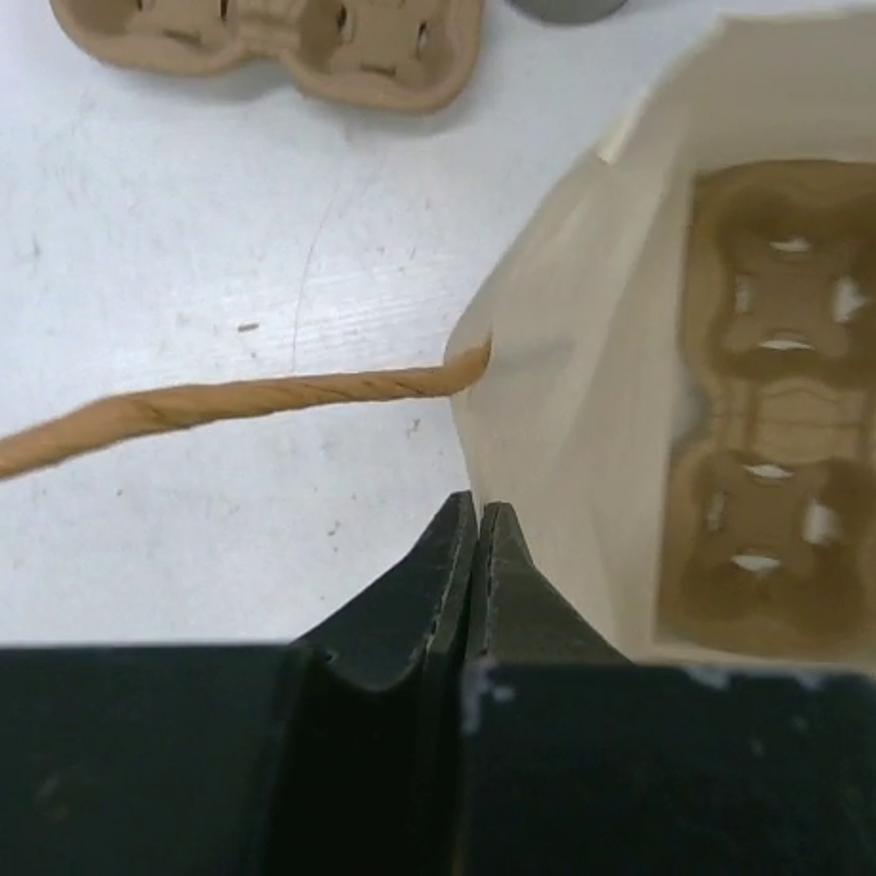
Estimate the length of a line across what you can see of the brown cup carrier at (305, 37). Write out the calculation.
Real size ≈ 20.2 cm
Edge pixels: (71, 37), (478, 37)
Size in pixels = 478 - 71 = 407 px
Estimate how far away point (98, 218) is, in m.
0.424
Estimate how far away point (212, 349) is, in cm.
43.8
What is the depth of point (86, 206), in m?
0.422
